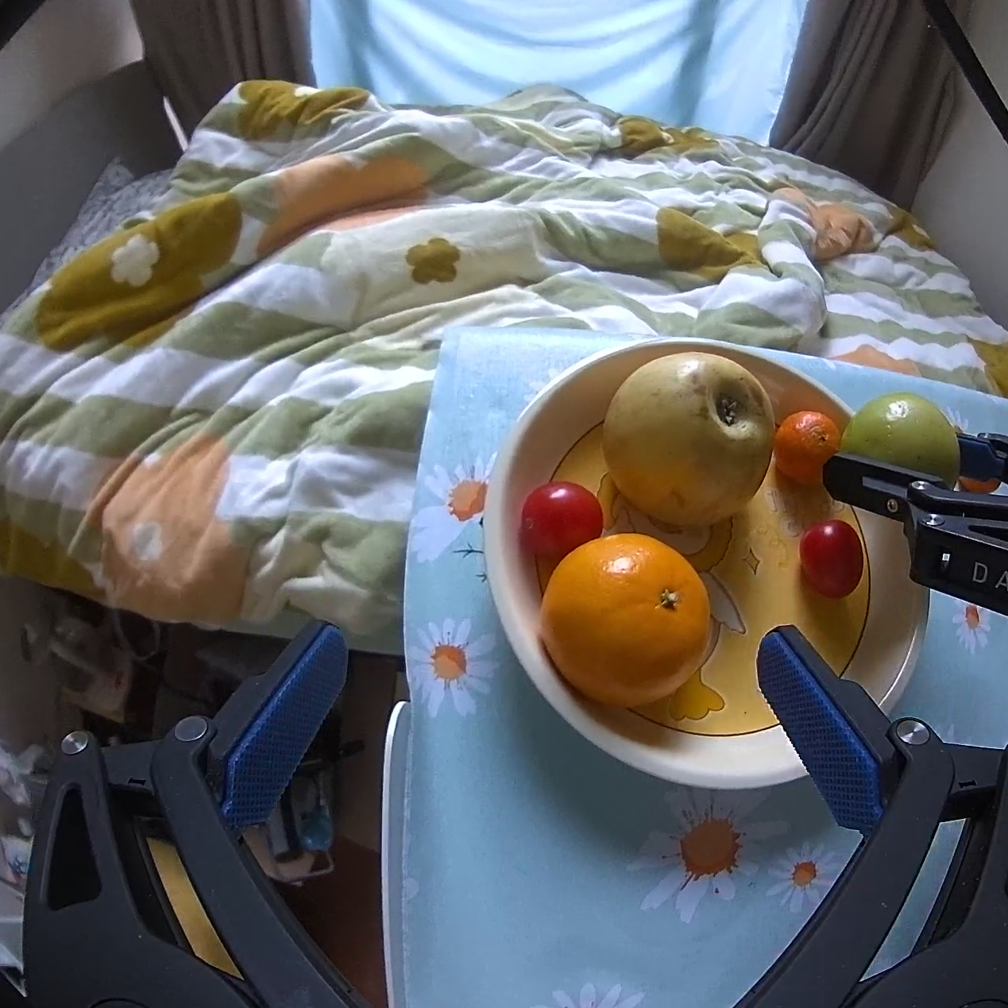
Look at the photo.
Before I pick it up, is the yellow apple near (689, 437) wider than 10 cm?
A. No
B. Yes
A. No
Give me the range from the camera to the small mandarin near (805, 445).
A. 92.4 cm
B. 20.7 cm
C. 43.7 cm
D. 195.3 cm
B. 20.7 cm
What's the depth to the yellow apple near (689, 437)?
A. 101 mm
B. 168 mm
B. 168 mm
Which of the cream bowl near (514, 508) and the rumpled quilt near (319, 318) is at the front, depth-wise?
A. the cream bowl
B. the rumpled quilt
A. the cream bowl
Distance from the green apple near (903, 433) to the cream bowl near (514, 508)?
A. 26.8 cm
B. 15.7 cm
B. 15.7 cm
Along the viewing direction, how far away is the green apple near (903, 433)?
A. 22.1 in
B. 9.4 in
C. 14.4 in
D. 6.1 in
D. 6.1 in
